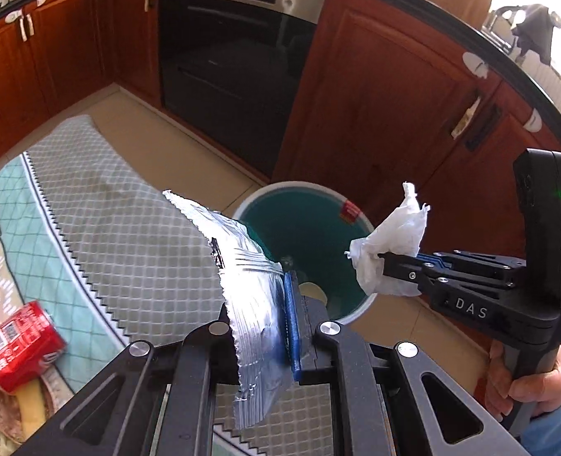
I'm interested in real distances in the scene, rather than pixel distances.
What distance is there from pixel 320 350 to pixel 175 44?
3.074ft

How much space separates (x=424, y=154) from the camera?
46.0cm

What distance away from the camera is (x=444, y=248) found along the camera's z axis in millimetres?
579

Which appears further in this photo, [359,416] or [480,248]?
[480,248]

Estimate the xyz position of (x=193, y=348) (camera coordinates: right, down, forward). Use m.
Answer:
(-0.025, 0.036, 0.066)

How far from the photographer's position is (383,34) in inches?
13.32

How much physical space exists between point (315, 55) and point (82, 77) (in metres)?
1.206

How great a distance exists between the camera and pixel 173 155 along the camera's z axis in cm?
93.2

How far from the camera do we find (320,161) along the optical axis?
65.6 centimetres

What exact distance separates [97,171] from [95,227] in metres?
0.087

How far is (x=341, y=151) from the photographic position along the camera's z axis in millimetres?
594

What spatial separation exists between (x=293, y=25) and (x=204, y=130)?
1.895 feet

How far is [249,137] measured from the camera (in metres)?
0.767

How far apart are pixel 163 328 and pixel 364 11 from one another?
571mm

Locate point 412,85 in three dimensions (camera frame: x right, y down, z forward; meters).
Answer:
(0.255, -0.266, 0.379)

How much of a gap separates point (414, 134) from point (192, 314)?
505mm

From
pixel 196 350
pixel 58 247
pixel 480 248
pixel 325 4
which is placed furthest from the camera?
pixel 480 248

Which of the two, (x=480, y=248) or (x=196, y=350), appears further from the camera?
(x=480, y=248)

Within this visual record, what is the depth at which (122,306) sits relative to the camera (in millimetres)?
203

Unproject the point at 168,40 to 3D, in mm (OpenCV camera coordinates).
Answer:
(-386, -647, 640)

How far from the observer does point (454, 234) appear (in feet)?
1.746

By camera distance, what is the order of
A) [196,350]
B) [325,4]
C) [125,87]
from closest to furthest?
[196,350]
[325,4]
[125,87]
